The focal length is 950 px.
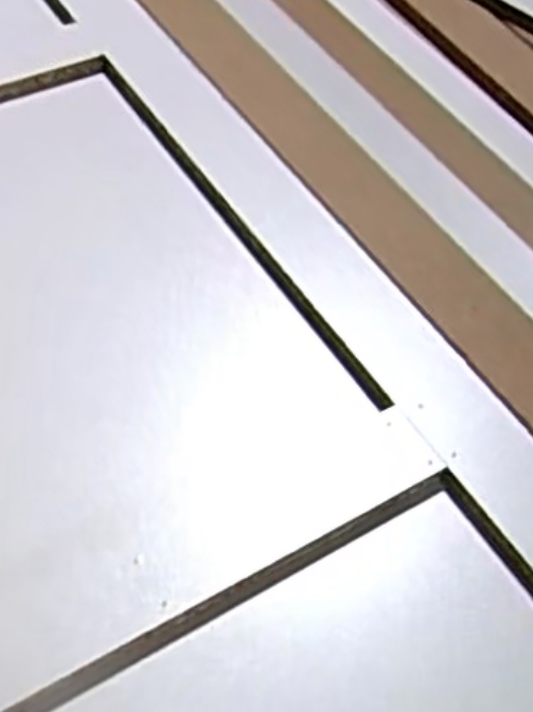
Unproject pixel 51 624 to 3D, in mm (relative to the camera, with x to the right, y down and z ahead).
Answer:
(-94, 119, 417)

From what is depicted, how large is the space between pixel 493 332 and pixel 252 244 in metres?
0.155

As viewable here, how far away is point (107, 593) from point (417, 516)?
0.154m

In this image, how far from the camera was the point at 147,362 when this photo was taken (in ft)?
1.801

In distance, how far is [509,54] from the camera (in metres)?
0.714

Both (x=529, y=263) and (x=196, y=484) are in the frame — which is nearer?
(x=196, y=484)

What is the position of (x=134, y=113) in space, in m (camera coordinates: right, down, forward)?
(-0.088, -0.163, 0.654)

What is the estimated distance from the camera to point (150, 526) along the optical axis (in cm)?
45.0

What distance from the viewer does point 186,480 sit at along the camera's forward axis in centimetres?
47.4

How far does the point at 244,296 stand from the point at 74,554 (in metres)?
0.189

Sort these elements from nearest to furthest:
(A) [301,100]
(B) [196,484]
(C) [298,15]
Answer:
(B) [196,484] < (A) [301,100] < (C) [298,15]

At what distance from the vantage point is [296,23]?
71.3cm

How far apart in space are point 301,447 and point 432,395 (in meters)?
0.077

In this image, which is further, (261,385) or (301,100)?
(301,100)

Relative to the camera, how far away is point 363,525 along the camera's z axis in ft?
1.492

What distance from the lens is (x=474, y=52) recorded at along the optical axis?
2.353 feet

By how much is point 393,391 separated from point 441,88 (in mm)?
283

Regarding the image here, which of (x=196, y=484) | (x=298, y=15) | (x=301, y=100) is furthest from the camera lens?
(x=298, y=15)

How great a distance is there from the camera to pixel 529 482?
0.462 metres

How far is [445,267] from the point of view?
1.835ft

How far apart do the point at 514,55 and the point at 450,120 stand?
0.115 m

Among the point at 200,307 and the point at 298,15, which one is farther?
the point at 298,15

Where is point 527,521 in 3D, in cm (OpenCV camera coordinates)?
(12.7, 8.0, 44.9)
